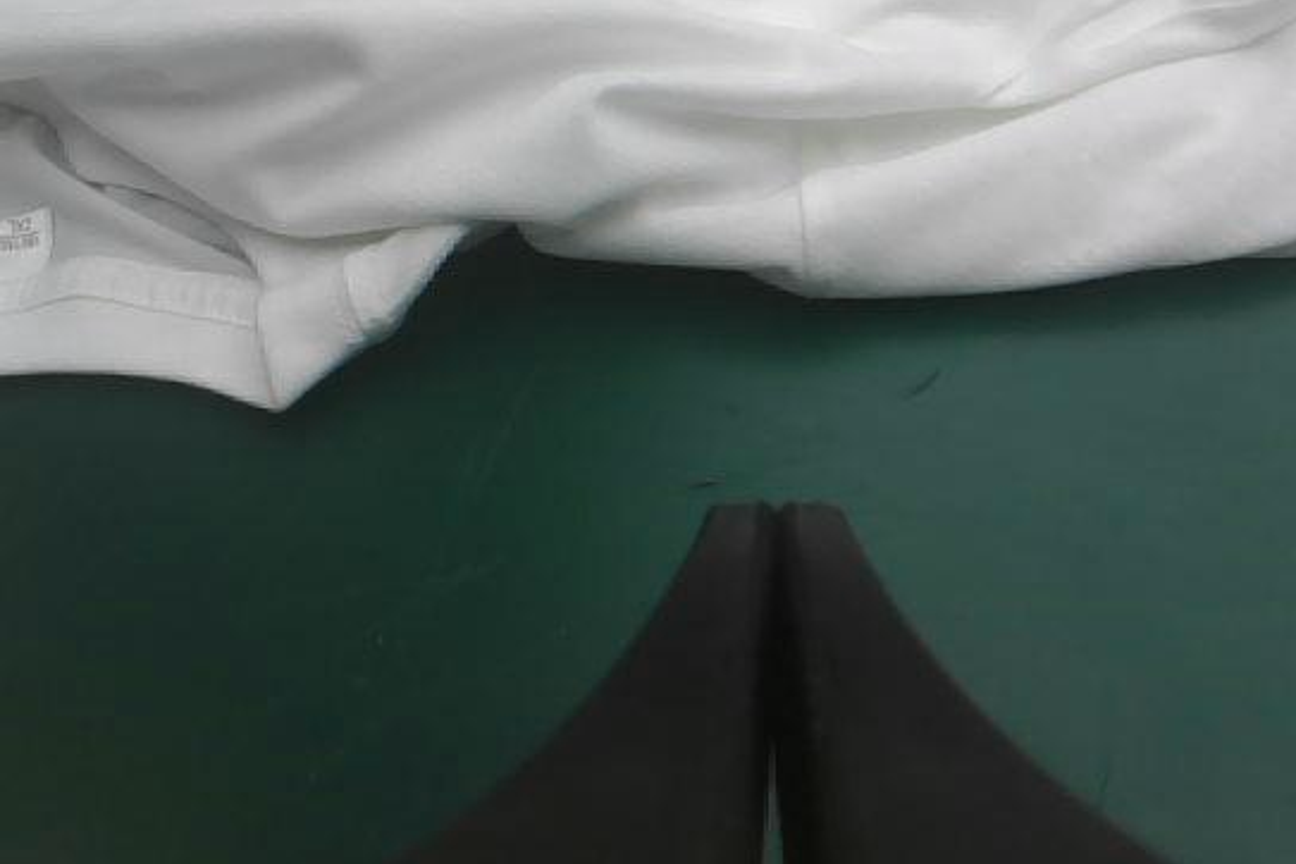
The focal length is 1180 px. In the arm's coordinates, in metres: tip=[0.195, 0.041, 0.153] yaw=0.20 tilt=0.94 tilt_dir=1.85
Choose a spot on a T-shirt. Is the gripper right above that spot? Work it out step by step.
T-shirt: at (714, 27)
Going straight down, the gripper lands at: (813, 753)
Error right in the image ~ -0.016 m
Error up in the image ~ 0.123 m
Image right, in the arm's axes = (cos(yaw), sin(yaw)) = (cos(0.20), sin(0.20)) = (0.980, 0.199)
Image up, in the arm's axes = (-sin(yaw), cos(yaw)) = (-0.199, 0.980)
Move = error right * image right + error up * image up = -0.016 * (0.980, 0.199) + 0.123 * (-0.199, 0.980) = (-0.040, 0.117) m
Target = tip + move = (0.195, 0.041) + (-0.040, 0.117) = (0.155, 0.158) m
Distance to move = sqrt((-0.040)**2 + 0.117**2) = 0.124 m
Lined up (within 0.02 m)? 0.124 >= 0.02, so no
